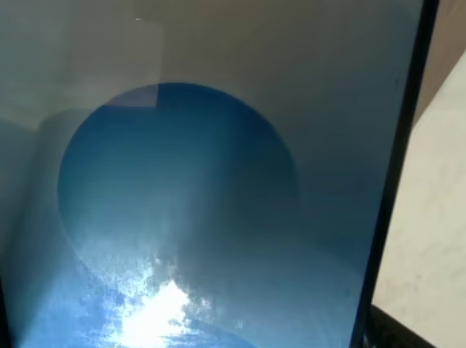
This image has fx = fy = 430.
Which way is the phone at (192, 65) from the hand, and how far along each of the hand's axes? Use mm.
Right: 3 mm, up: 58 mm and back: 3 mm
